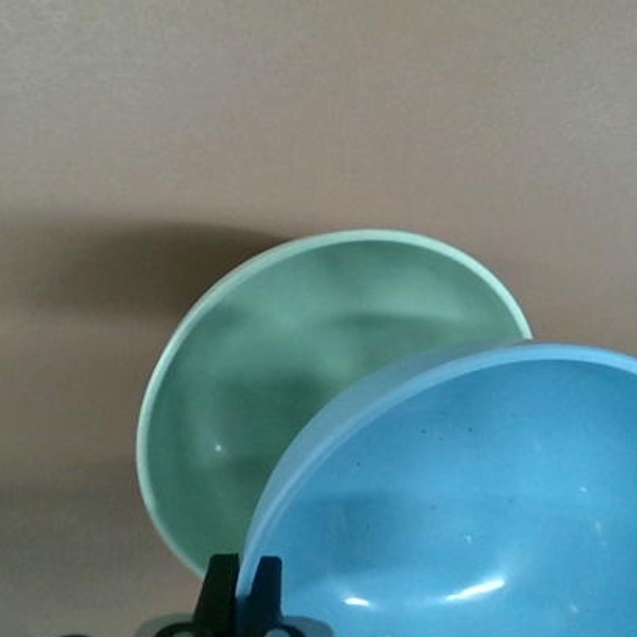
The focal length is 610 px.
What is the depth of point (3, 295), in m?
0.203
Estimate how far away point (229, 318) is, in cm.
20.9
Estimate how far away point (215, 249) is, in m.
0.213
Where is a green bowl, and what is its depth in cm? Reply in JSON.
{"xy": [324, 310], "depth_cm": 21.6}
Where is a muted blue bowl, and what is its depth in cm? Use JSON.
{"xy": [524, 513], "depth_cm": 17.4}
